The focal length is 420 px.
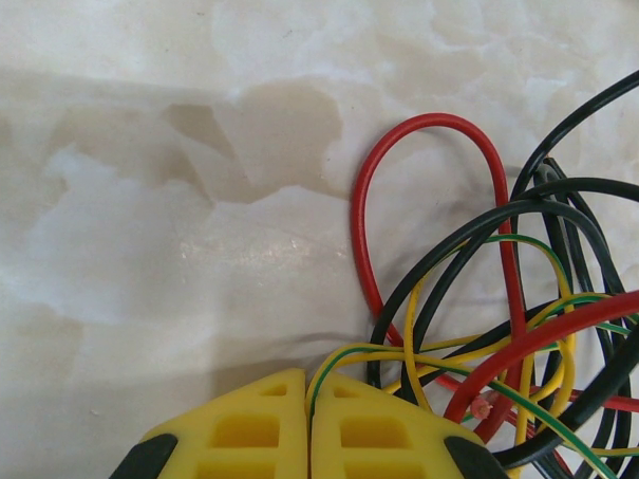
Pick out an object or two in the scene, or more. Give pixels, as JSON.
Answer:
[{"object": "yellow cable", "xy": [408, 327]}]

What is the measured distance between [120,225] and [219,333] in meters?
0.029

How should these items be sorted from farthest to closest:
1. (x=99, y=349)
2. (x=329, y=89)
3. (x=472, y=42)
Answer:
(x=472, y=42), (x=329, y=89), (x=99, y=349)

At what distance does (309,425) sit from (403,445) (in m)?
0.016

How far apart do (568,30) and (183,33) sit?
0.129 m

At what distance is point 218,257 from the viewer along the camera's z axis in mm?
86

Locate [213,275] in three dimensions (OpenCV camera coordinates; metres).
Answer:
(-0.022, 0.007, 0.086)

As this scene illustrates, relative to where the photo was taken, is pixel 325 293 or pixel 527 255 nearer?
pixel 325 293

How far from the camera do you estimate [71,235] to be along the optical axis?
7.3 centimetres

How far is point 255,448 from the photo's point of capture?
60 mm

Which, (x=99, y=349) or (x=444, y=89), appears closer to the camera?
(x=99, y=349)

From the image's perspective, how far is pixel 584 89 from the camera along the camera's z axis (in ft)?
0.479

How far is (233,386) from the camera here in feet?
0.291

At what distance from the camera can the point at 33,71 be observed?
2.76 inches

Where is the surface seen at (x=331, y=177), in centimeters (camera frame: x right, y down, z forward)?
(0.3, -1.5, 9.9)

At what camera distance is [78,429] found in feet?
0.245

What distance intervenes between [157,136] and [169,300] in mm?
32

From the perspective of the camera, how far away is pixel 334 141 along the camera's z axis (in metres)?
0.099
